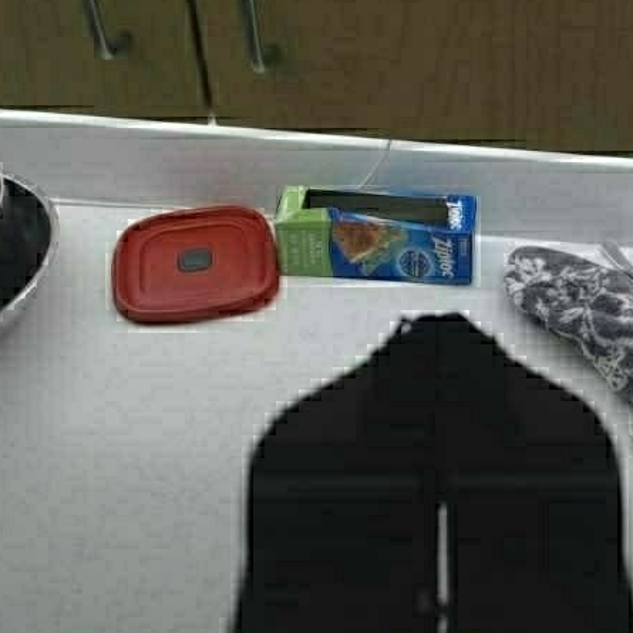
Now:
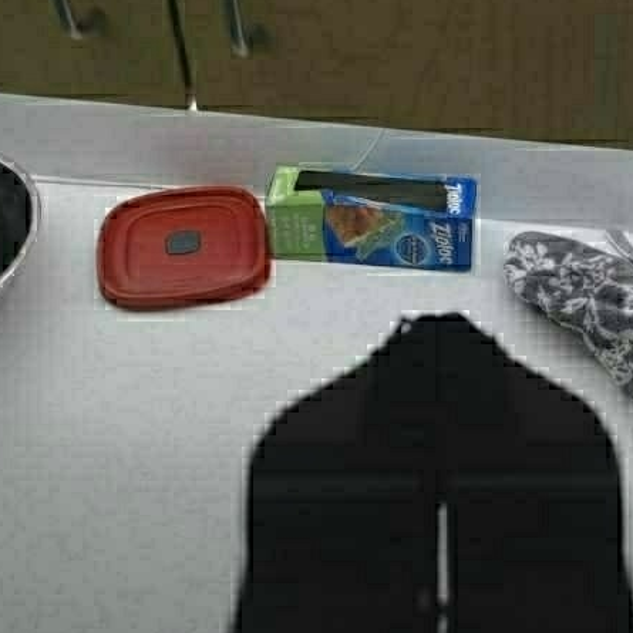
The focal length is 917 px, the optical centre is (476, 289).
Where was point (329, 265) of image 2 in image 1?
[335, 280]
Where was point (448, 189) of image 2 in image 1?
[449, 206]
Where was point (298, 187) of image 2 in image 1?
[305, 204]
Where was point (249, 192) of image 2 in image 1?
[258, 212]
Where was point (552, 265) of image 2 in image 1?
[550, 277]
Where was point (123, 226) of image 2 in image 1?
[135, 246]
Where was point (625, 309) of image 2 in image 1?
[620, 317]
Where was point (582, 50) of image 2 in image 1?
[572, 64]
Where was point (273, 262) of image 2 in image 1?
[283, 277]
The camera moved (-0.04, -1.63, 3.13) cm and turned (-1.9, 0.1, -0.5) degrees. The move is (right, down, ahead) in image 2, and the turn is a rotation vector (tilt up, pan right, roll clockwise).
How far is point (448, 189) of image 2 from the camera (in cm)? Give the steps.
Same point in image 1: (449, 206)
Lens distortion: small
With the camera's turn undone = (449, 206) rotated by (1.9, -0.1, 0.5) degrees = (448, 175)
Disparity in y = 175 - 189 = -14 px
Pixels from centre = 175 - 289 = -114 px
Depth = (focal length * move down - pixels from centre * move ahead) / disparity = (917 * (-1.63) - (-114) * 3.13) / (-14) = (-1494.71 - (-356.82)) / (-14) = -1137.89 / (-14) = 81.3 cm
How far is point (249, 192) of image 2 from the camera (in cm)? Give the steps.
Same point in image 1: (258, 212)
Lens distortion: small
With the camera's turn undone = (258, 212) rotated by (1.9, -0.1, 0.5) degrees = (256, 179)
Disparity in y = 179 - 192 = -13 px
Pixels from centre = 179 - 289 = -110 px
Depth = (focal length * move down - pixels from centre * move ahead) / disparity = (917 * (-1.63) - (-110) * 3.13) / (-13) = (-1494.71 - (-344.3)) / (-13) = -1150.41 / (-13) = 88.5 cm
